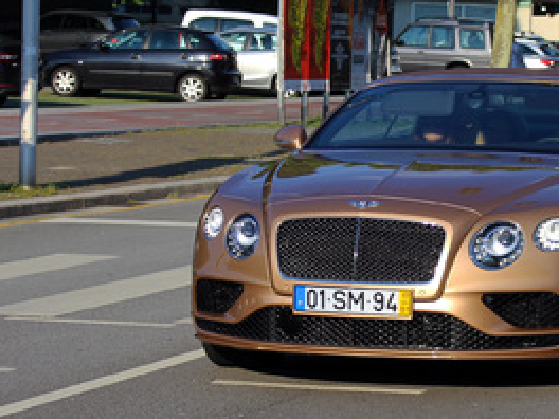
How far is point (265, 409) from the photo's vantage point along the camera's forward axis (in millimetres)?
7875

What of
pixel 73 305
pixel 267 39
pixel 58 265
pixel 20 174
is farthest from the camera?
pixel 267 39

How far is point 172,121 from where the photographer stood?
31.3 meters

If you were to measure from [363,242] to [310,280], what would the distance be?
297 millimetres

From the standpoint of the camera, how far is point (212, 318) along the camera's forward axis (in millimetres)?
8431

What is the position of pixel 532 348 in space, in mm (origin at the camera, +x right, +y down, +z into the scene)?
(1139, 625, 7988)

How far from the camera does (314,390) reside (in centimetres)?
833

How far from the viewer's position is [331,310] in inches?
314

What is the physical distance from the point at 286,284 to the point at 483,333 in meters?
0.92

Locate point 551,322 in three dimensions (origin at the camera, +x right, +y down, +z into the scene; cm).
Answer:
(122, 51, 795)

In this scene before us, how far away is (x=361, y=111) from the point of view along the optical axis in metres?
9.90

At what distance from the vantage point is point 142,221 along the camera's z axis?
16.8 meters

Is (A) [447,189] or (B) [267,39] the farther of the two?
(B) [267,39]

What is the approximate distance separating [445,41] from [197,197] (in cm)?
2418

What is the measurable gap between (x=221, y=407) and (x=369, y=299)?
0.81m

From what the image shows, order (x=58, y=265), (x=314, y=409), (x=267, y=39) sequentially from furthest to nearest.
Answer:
(x=267, y=39) → (x=58, y=265) → (x=314, y=409)

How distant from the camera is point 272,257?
8.20 m

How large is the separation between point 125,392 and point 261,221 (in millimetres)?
1011

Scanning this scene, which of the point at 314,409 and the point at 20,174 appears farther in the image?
the point at 20,174

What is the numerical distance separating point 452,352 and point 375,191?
87cm

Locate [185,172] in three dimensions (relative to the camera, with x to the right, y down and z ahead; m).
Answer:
(-1.11, -0.44, 21.23)

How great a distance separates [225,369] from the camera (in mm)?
8938

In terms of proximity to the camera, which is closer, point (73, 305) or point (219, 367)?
point (219, 367)
